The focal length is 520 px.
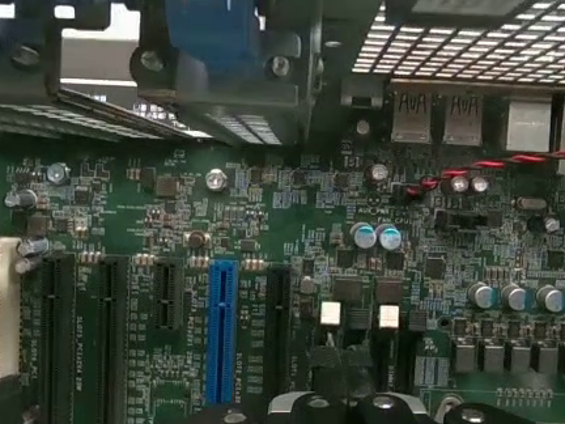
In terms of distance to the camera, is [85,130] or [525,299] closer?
[85,130]

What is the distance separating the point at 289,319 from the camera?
0.639 feet

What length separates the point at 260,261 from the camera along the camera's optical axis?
0.643ft

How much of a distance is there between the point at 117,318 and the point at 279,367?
63mm

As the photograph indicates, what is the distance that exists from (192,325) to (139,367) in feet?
0.087

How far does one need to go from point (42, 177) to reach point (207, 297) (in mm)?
77

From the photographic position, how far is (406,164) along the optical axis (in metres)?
0.190

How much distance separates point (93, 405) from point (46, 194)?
0.082 metres

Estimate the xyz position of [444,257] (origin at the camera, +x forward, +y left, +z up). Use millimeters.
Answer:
(193, -62, -17)

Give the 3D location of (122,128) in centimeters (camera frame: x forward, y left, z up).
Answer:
(15.2, 4.6, 2.4)

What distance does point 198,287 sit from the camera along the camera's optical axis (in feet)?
0.651

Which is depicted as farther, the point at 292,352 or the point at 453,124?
the point at 292,352

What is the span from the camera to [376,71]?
0.149m

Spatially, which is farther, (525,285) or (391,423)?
(525,285)

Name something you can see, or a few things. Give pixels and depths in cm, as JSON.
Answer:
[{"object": "green motherboard", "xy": [289, 232], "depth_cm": 19.6}]

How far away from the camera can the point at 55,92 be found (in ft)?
0.291

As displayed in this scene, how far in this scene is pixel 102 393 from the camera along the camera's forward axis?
0.198 metres

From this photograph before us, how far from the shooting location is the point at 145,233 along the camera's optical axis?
19.8 centimetres
